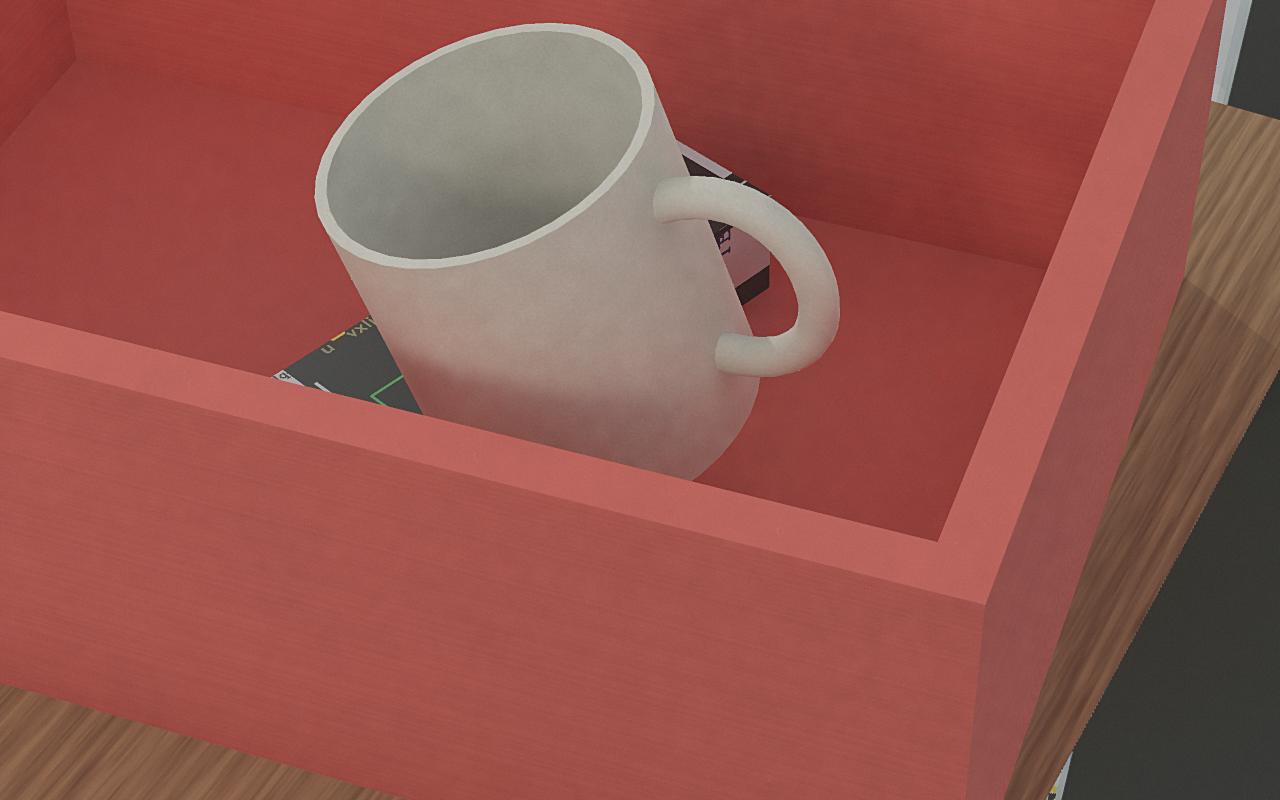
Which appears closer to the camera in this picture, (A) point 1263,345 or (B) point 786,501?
(B) point 786,501

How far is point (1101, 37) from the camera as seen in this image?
0.757m

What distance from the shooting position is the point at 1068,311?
2.053 feet

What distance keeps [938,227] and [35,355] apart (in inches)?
12.03

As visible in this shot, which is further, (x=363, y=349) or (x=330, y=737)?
(x=363, y=349)

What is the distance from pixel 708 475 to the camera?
0.756 metres

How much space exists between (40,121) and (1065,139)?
329 mm

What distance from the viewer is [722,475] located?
756 millimetres

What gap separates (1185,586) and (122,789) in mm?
1115

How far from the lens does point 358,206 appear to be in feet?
2.210

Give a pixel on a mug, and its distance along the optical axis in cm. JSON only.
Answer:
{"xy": [580, 292], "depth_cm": 63.0}

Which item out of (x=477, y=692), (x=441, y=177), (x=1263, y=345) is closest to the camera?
(x=477, y=692)

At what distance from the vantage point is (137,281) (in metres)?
0.820

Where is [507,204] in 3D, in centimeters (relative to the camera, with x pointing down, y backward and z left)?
(-5.1, -71.2, 3.4)

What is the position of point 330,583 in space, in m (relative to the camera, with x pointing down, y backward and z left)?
(0.042, -0.632, 0.071)

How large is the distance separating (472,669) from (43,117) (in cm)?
32.8

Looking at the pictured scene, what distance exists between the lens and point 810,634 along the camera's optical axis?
58.4 centimetres

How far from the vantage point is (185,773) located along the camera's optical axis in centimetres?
68.5
